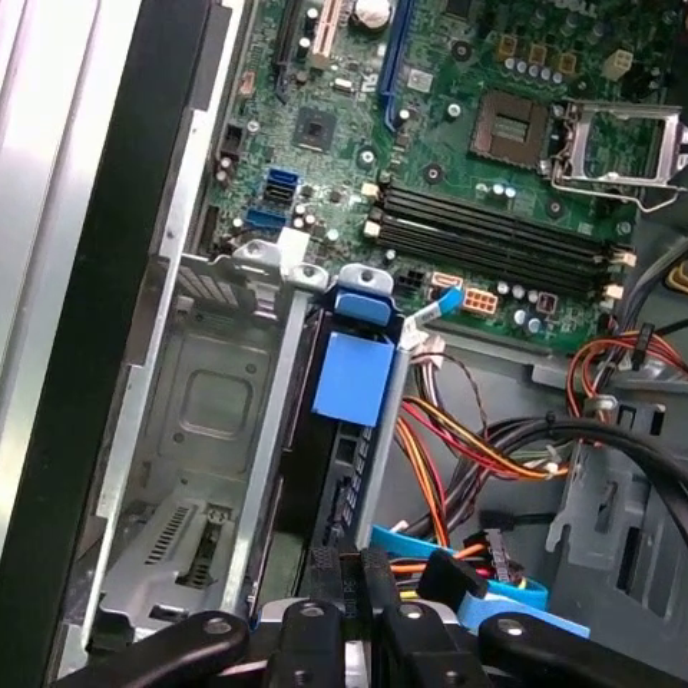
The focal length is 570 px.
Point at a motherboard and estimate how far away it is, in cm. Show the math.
Pixel: (399, 132)
Edges: (235, 84), (624, 178)
Apparent span = √((624 - 235)² + (178 - 84)²) = 400 px
Real span ≈ 23.0 cm
Distance from the camera = focal length × real span / apparent span = 570 × 23.0 / 400 = 32.8 cm
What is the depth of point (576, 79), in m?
0.340
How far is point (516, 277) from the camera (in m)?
0.326
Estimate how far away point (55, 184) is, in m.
0.331
